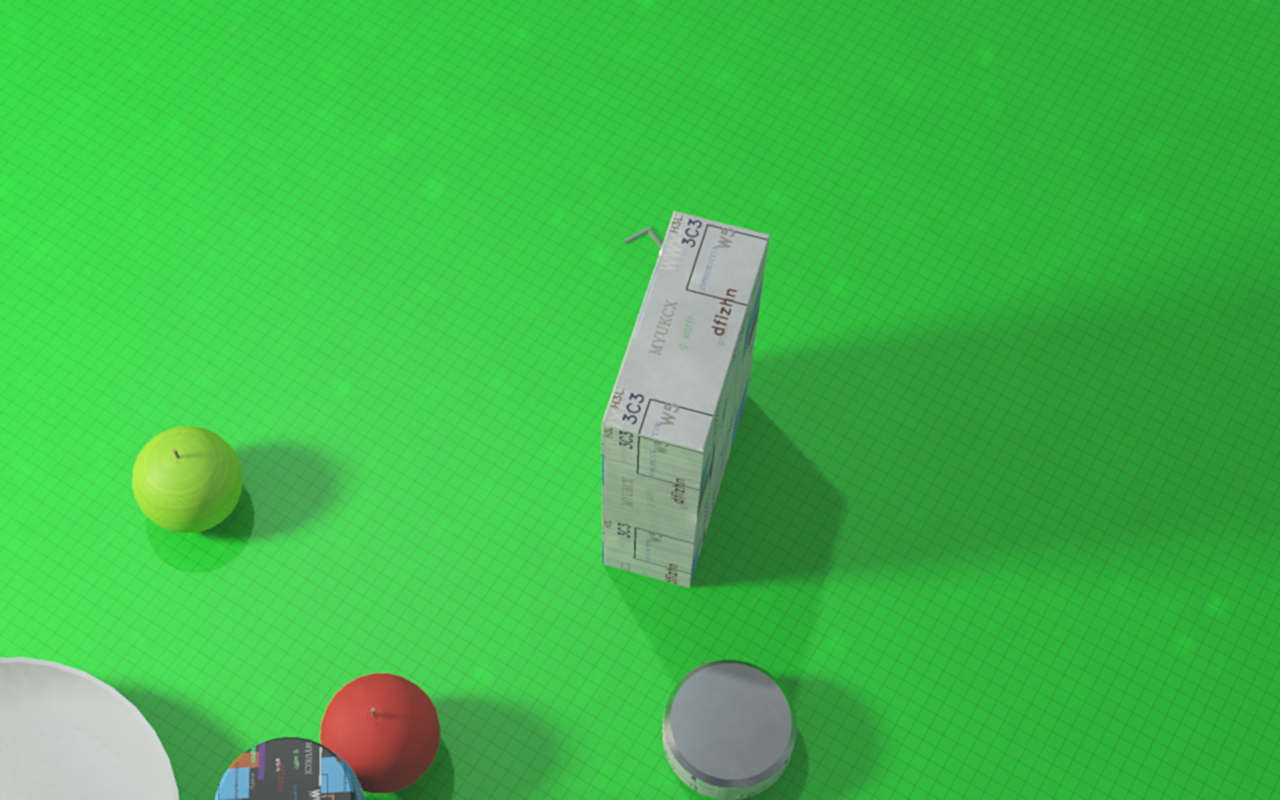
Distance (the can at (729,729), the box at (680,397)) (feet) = 0.7
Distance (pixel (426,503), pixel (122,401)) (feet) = 0.8
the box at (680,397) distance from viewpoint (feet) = 3.6
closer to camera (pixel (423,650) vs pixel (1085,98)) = pixel (423,650)
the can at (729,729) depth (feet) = 3.8
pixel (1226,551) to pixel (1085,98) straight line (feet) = 1.3
